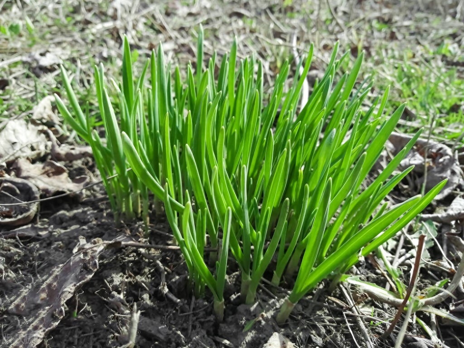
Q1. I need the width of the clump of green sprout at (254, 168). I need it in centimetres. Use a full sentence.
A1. The real-world width of the clump of green sprout at (254, 168) is close to 20.1 cm.

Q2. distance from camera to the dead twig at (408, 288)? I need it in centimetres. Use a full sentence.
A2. The camera is separated from the dead twig at (408, 288) by 32.0 cm.

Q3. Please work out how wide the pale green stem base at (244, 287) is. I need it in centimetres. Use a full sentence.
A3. For the pale green stem base at (244, 287), the width is 0.5 cm.

